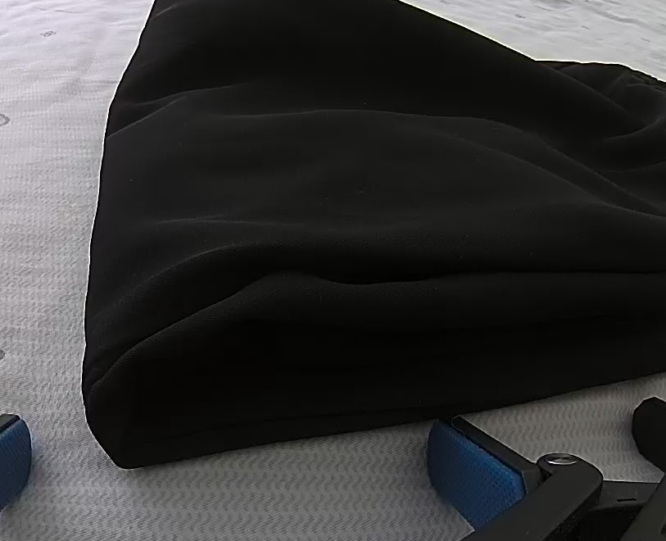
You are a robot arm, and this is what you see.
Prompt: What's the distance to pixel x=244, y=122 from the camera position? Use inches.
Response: Roughly 8.4 in.

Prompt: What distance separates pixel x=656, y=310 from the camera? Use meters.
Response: Maybe 0.179 m.

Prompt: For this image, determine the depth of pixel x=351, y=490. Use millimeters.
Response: About 142 mm.

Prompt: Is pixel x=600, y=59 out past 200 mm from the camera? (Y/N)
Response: Y.

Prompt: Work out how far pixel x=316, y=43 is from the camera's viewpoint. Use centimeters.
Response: It's 26.8 cm away.

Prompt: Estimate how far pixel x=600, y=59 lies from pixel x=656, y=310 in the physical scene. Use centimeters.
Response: It comes to 39.4 cm.

